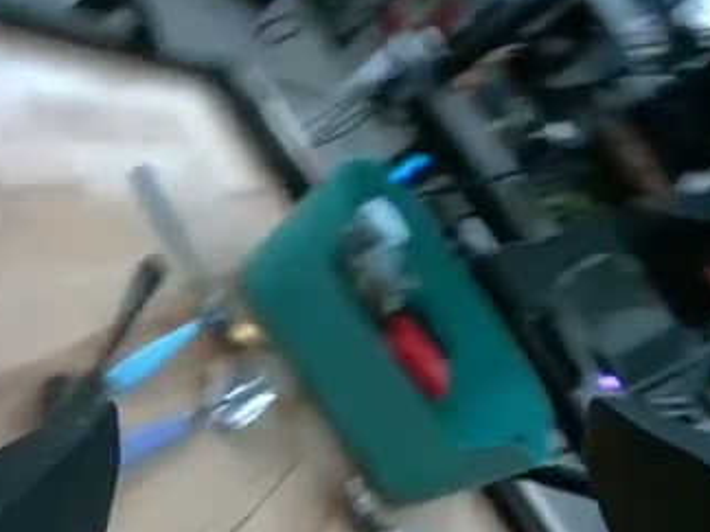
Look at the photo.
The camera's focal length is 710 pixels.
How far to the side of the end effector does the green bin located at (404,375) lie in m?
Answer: right by 0.070
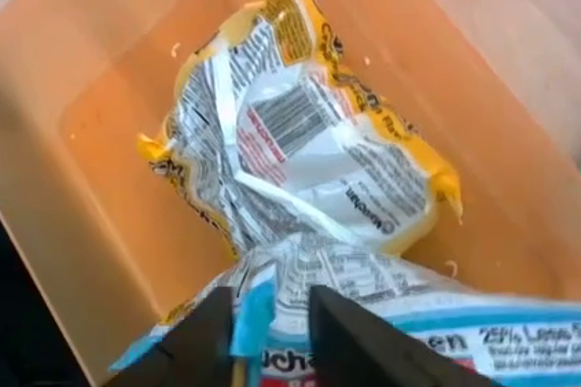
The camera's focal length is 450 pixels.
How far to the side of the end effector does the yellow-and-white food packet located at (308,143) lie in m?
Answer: right by 0.017
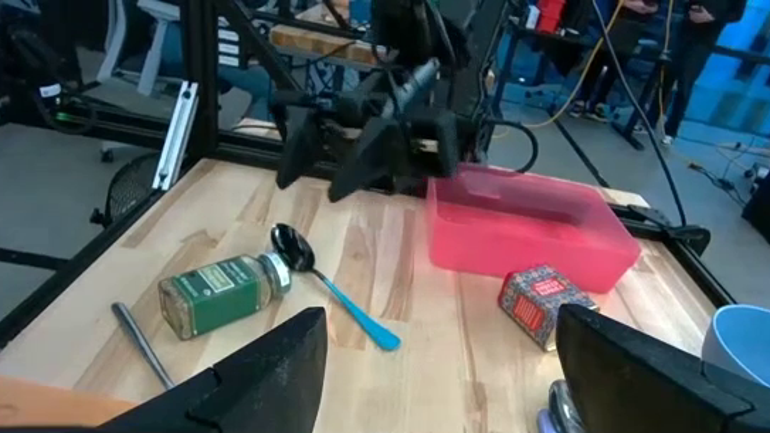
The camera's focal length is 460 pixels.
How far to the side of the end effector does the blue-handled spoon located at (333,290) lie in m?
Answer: left by 0.088
